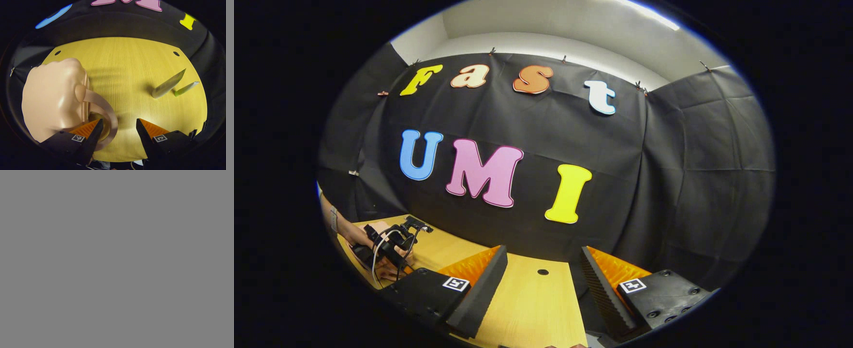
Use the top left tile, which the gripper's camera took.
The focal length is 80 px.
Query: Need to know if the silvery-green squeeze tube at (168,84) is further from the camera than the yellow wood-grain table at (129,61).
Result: no
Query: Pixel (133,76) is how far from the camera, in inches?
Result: Around 9.9 inches.
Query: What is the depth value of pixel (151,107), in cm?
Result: Roughly 20.0 centimeters from the viewpoint.
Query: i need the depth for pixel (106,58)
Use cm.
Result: Depth: 29.5 centimeters.
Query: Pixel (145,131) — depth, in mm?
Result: Estimated at 85 millimeters.
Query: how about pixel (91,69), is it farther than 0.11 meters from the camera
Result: yes
